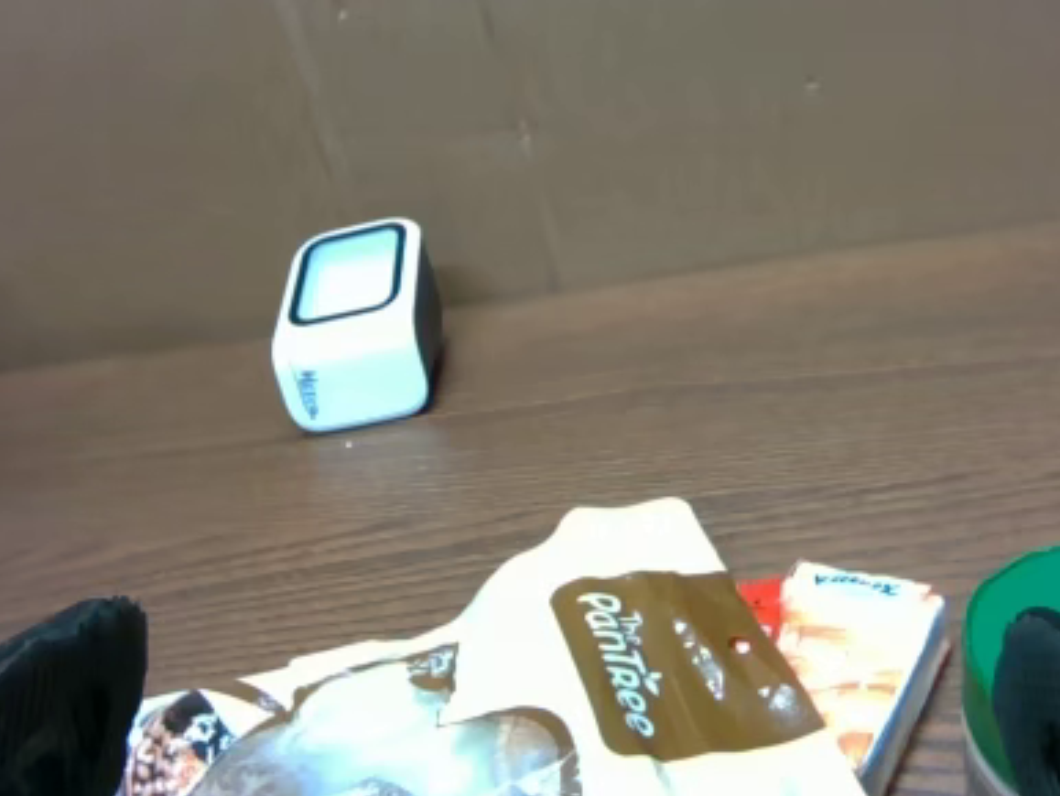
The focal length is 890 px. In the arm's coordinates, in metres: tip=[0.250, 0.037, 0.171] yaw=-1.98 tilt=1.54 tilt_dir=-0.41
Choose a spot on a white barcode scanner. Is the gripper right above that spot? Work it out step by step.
White barcode scanner: pixel (358, 328)
Going straight down, the gripper lands: below the picture
Error right in the picture ≈ -0.158 m
Error up in the picture ≈ 0.388 m
Picture right, in the arm's axes = (cos(yaw), sin(yaw)) = (cos(-1.98), sin(-1.98)) = (-0.398, -0.917)
Picture up, in the arm's axes = (-sin(yaw), cos(yaw)) = (0.917, -0.398)
Move = error right × picture right + error up × picture up = -0.158 × (-0.398, -0.917) + 0.388 × (0.917, -0.398) = (0.419, -0.010) m
Goal = tip + move = (0.250, 0.037) + (0.419, -0.010) = (0.669, 0.027) m
Distance to move = √(0.419² + (-0.010)²) = 0.419 m
Lined up (within 0.02 m)? 0.419 ≥ 0.02, so no
